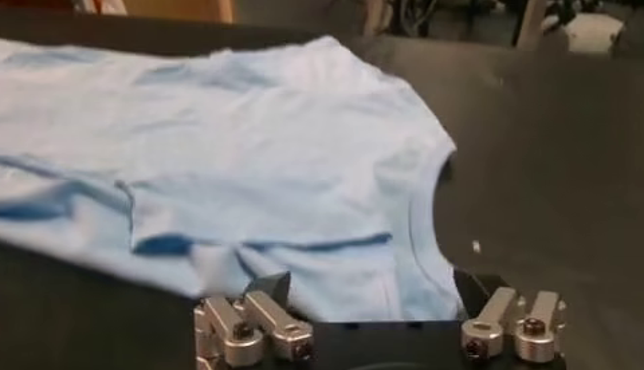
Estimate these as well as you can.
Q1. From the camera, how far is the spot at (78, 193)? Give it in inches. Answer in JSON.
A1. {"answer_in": 12.8}

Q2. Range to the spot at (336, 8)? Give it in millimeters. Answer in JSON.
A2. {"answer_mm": 3396}

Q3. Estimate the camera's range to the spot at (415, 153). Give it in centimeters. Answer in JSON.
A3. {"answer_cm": 36.8}

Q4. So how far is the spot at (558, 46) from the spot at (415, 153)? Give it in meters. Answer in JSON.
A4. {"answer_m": 2.691}

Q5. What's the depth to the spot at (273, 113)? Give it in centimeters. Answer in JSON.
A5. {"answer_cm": 42.6}

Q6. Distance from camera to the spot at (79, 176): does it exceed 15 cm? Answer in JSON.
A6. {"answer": true}

